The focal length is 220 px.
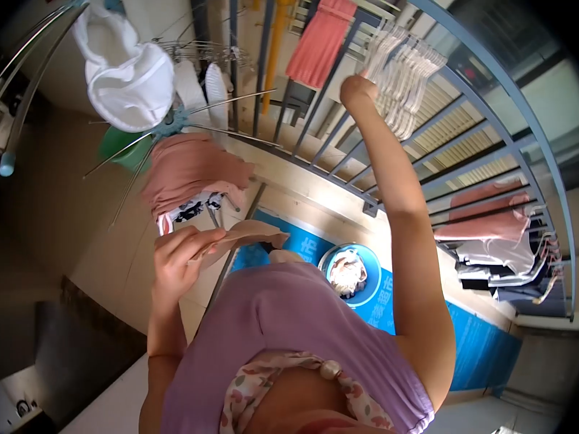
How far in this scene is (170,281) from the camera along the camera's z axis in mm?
224

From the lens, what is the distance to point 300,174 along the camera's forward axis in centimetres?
136.6

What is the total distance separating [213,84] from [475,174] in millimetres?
966

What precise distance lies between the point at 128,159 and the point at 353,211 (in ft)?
4.721

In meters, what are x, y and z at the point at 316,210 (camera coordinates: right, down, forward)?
(0.172, -0.040, 1.439)

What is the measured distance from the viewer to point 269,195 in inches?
55.67

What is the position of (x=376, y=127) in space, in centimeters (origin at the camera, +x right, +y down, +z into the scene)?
(14.3, -14.8, 32.5)

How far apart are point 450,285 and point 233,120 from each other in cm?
211.9

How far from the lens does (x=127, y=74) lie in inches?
8.22

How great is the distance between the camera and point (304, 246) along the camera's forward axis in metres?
1.403

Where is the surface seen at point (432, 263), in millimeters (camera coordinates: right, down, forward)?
(193, 58, 249)

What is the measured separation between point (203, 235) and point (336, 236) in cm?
129.3

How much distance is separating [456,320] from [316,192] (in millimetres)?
1979

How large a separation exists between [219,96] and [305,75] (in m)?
0.280

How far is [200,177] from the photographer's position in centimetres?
51.8

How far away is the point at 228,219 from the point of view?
1.358 meters

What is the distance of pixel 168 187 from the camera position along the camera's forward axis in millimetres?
495

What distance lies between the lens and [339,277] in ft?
3.725
